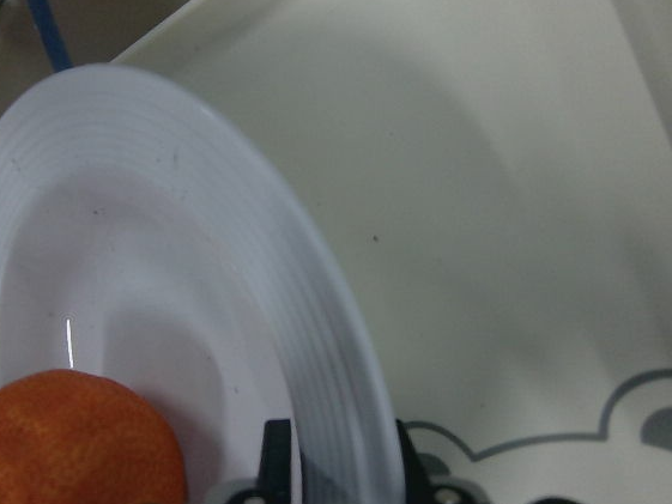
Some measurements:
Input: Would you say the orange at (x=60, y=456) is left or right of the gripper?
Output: left
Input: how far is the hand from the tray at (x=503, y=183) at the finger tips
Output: 9.1cm
